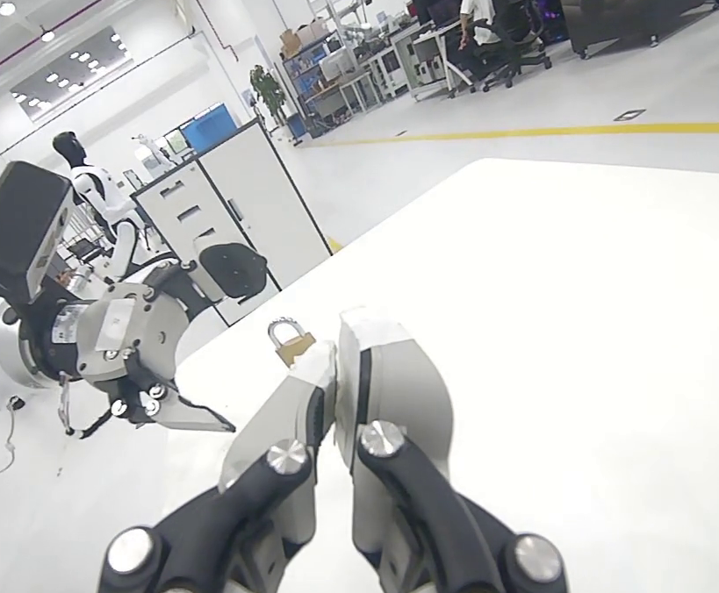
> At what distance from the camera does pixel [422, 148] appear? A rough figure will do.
It's about 146 inches away.
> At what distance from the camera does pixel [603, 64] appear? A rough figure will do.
It's about 131 inches away.
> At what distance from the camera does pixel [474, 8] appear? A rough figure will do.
It's about 156 inches away.
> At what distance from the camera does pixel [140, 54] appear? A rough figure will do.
It's about 222 inches away.
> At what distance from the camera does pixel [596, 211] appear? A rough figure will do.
It's about 17 inches away.
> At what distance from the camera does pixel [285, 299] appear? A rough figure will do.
It's about 25 inches away.
